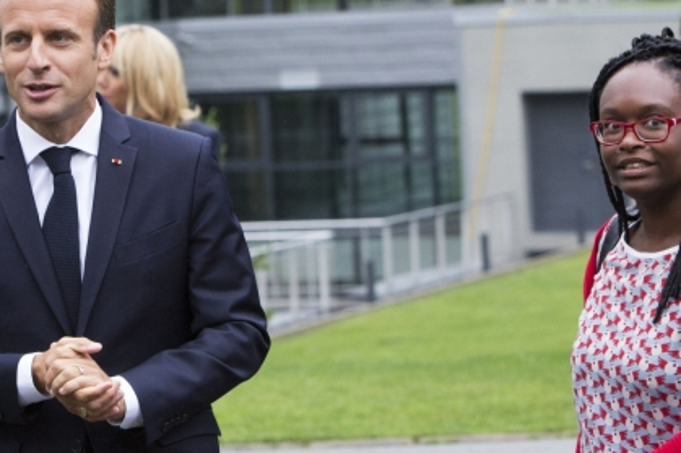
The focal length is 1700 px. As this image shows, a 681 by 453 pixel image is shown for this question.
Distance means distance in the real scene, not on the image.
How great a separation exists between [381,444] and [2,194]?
6.52 m

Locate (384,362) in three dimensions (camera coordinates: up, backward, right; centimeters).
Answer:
(-116, -1451, 37)

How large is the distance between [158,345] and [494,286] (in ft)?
64.3

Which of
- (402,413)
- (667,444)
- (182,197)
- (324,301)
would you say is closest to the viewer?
(667,444)

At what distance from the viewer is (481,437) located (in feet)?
32.8

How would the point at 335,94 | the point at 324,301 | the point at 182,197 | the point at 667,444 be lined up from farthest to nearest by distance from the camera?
the point at 335,94, the point at 324,301, the point at 182,197, the point at 667,444

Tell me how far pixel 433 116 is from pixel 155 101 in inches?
1077

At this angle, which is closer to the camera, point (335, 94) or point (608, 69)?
point (608, 69)

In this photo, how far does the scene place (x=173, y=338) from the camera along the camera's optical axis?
383 cm

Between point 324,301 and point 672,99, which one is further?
point 324,301

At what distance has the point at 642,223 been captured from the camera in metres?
3.55

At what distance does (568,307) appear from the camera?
1965 cm

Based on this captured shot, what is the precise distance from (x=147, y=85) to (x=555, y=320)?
38.5 ft

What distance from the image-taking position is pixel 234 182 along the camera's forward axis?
117ft

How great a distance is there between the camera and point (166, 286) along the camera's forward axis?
378 cm

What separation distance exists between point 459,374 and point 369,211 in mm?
22125

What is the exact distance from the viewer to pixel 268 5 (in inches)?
1398

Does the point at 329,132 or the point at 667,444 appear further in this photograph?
the point at 329,132

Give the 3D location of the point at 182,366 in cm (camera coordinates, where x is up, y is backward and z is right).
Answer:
(-30, -370, -34)

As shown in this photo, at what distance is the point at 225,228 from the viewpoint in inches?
152

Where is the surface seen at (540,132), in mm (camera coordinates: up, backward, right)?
(1803, -32625, 3824)

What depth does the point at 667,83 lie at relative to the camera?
11.4 ft

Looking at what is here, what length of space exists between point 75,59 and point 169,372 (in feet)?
2.38
